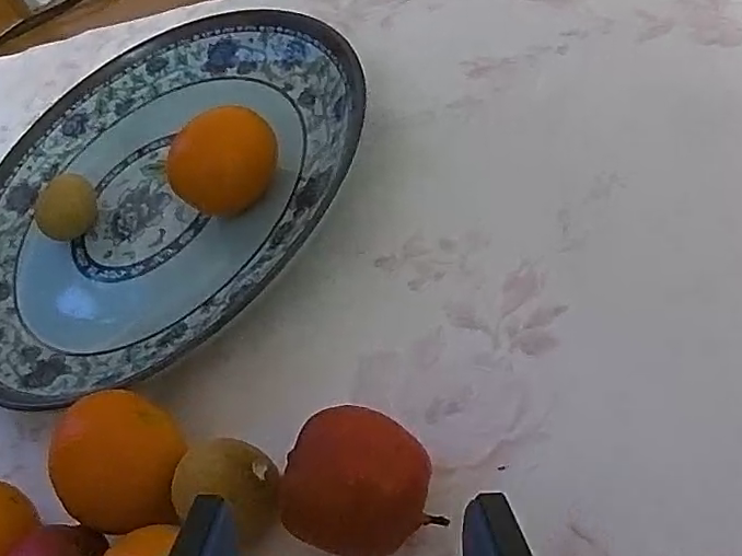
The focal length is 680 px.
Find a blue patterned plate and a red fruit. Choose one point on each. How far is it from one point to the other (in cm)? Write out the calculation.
Blue patterned plate: at (43, 322), depth ~ 21.7 cm
Red fruit: at (352, 490), depth ~ 12.8 cm
Gap in the image plane ~ 11.2 cm
Depth gap = 21.7 - 12.8 = 8.9 cm
Straight-line distance = sqrt(gap in the image plane**2 + depth gap**2) = sqrt(11.2**2 + 8.9**2) = 14.3 cm
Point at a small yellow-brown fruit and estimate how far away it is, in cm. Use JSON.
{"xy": [67, 198], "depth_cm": 22.1}
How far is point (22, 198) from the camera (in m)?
0.258
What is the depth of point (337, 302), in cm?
18.3
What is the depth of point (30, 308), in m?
0.225
